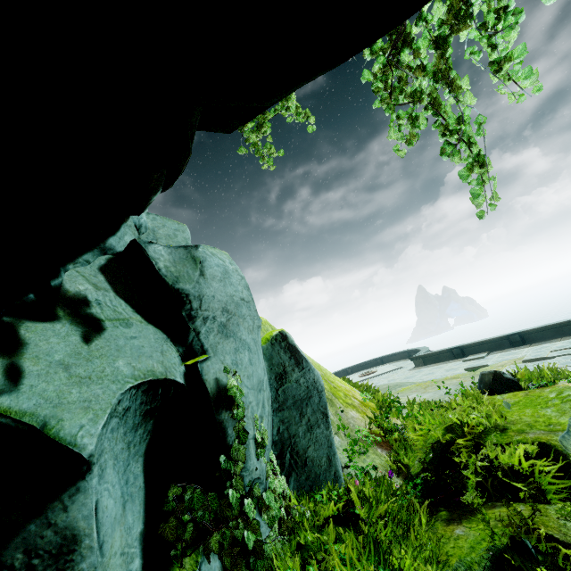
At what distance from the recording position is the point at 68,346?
2672 millimetres

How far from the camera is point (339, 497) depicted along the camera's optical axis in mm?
3871

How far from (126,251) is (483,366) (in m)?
15.8

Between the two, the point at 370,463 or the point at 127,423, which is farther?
the point at 370,463

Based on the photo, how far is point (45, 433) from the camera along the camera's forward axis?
6.79 feet

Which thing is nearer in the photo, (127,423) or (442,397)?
(127,423)

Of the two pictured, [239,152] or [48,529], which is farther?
[239,152]

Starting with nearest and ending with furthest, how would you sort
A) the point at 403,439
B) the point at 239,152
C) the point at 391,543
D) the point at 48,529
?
the point at 48,529 → the point at 391,543 → the point at 239,152 → the point at 403,439

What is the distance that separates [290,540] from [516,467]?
2.74m

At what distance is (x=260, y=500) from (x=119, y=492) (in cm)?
158

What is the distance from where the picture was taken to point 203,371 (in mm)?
3473

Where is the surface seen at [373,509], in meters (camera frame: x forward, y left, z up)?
(3.38, -1.04, -2.66)

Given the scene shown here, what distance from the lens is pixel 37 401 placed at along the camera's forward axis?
86.4 inches

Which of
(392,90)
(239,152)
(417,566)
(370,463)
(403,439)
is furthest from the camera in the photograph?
(403,439)

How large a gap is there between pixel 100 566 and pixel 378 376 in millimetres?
25888

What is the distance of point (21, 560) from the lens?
1.92 meters

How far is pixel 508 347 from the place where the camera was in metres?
18.5

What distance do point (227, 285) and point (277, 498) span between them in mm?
2981

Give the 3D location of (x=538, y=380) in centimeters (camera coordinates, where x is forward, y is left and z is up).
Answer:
(611, -541, -203)

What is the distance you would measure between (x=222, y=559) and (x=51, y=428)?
207cm

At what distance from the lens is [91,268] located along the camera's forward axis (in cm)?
357

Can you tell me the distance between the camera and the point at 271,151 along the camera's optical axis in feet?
15.9

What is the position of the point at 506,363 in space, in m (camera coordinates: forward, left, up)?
(12.59, -9.74, -3.44)
